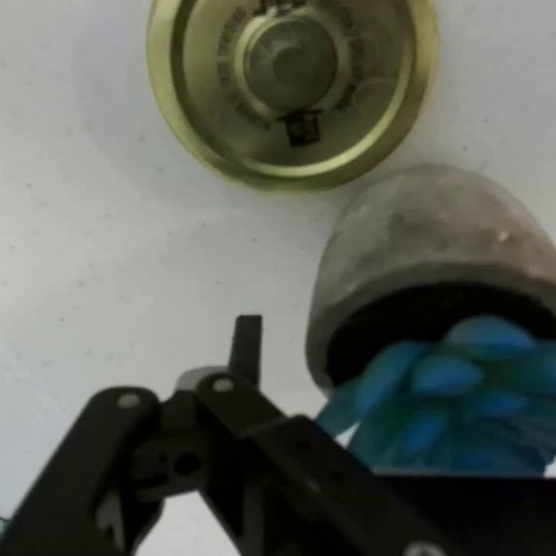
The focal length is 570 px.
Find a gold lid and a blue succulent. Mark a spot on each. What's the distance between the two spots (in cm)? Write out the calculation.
Gold lid: pixel (291, 78), depth ≈ 13.5 cm
Blue succulent: pixel (455, 402), depth ≈ 11.0 cm
Offset in the image plane ≈ 7.8 cm
Depth offset = 13.5 − 11.0 = 2.5 cm
Straight-line distance = √(offset in the image plane² + depth offset²) = √(7.8² + 2.5²) = 8.2 cm
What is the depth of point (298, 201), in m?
0.163
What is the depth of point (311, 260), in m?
0.175
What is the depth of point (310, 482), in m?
0.084
